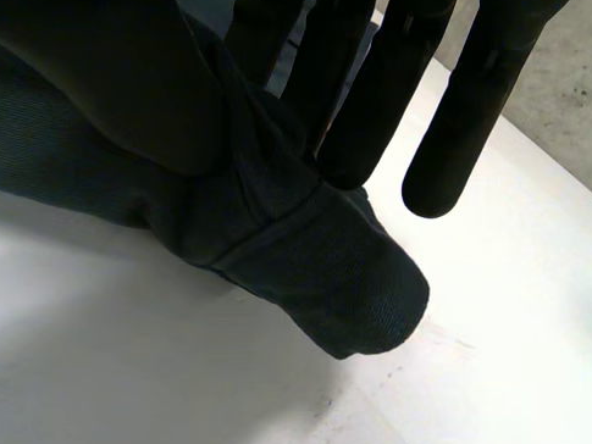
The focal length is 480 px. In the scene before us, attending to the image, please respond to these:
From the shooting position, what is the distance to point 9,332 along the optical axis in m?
0.122

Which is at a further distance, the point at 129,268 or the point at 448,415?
the point at 448,415

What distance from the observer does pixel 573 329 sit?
28.2 cm

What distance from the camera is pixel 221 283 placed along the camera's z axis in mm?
166

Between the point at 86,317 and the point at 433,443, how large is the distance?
4.79 inches

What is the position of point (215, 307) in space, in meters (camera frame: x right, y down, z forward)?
(-0.026, 0.028, 0.158)

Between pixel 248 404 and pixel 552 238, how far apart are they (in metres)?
0.316

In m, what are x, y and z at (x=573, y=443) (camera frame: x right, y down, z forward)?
(0.117, 0.093, 0.208)

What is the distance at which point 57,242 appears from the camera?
144 millimetres

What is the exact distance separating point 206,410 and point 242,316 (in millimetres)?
35

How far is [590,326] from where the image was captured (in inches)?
11.67

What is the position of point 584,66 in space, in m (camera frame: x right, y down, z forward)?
(0.337, -0.182, 0.560)

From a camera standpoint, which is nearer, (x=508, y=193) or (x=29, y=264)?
(x=29, y=264)

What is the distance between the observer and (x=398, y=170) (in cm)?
30.7

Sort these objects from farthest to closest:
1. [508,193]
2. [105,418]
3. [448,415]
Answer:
[508,193]
[448,415]
[105,418]

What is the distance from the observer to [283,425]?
14.3 centimetres

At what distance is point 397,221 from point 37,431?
19.4 cm

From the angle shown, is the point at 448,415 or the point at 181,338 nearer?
the point at 181,338

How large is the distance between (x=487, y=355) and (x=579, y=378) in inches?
2.60

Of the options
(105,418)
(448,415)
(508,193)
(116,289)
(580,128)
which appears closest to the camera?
(105,418)

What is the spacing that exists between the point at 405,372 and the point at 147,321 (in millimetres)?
99

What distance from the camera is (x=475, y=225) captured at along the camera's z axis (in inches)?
12.16

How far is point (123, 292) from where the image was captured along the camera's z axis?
14.5cm
